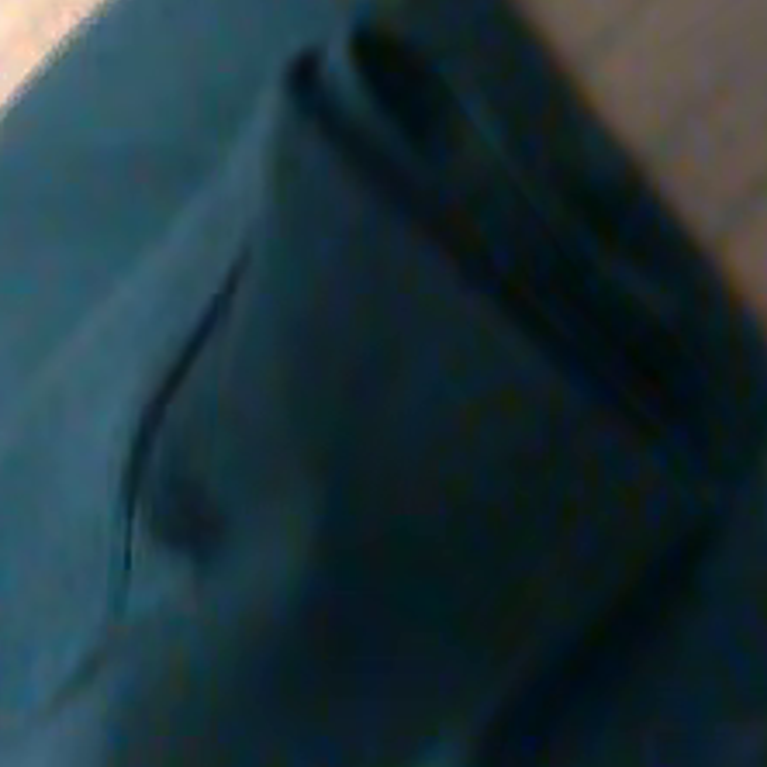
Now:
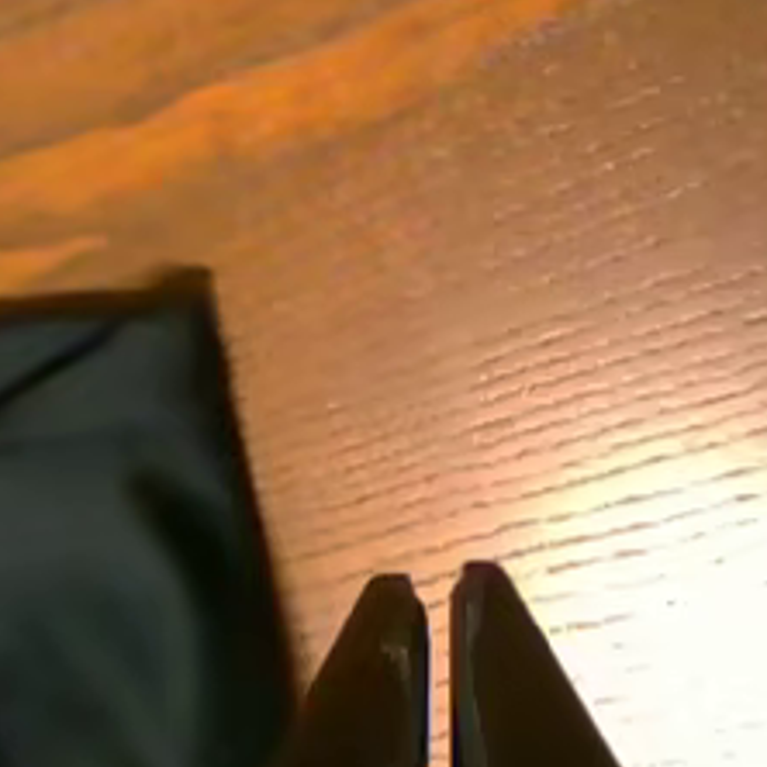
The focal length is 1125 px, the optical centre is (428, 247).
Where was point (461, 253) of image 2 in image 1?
out of view
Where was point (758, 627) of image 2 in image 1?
out of view
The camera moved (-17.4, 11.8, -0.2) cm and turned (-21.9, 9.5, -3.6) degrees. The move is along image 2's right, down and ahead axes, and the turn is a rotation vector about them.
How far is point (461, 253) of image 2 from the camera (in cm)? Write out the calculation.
Same point in image 1: out of view, so can't triangulate
Depth by eye ≈ 21.0 cm
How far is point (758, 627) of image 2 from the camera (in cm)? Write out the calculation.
Same point in image 1: out of view, so can't triangulate
Depth by eye ≈ 20.2 cm
